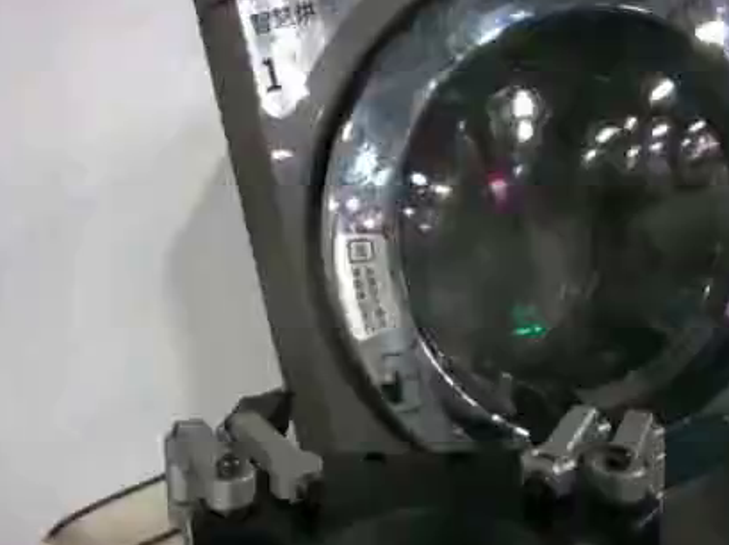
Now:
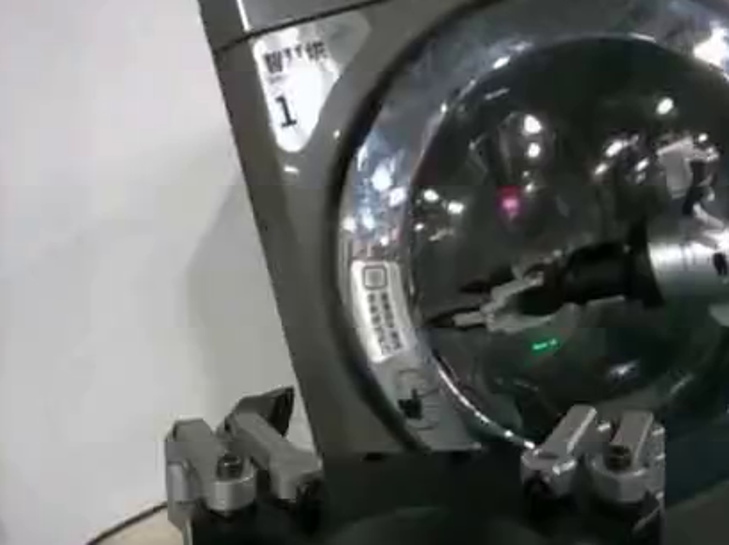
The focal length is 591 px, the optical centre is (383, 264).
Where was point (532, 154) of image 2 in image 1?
[522, 135]
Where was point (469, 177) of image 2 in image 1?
[458, 155]
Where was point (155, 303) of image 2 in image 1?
[137, 282]
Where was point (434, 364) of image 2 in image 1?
[420, 345]
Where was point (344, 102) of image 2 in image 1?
[333, 70]
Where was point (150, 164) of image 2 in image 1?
[136, 139]
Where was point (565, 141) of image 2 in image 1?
[557, 123]
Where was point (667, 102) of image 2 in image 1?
[666, 85]
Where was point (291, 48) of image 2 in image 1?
[279, 10]
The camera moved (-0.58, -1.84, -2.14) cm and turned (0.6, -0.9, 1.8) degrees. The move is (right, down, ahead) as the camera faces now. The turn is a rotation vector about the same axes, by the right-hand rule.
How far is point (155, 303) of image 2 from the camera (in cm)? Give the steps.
In image 1: (137, 282)
Lens distortion: small
Corrected for the turn = (137, 282) rotated by (-0.6, 0.9, -1.8) degrees = (148, 296)
Parallax in x = 148 - 155 = -7 px, too small to triangulate
Depth ≈ 127.7 cm
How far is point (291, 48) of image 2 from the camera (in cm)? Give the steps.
In image 1: (279, 10)
Lens distortion: small
Corrected for the turn = (279, 10) rotated by (-0.6, 0.9, -1.8) degrees = (281, 21)
Parallax in y = 21 - 48 = -27 px
Pixels from centre = 21 - 264 = -243 px
Depth = (focal length × move down - pixels from centre × move ahead) / parallax = (591 × (-1.84) - (-243) × (-2.14)) / (-27) = (-1087.44 - 520.02) / (-27) = -1607.46 / (-27) = 59.5 cm
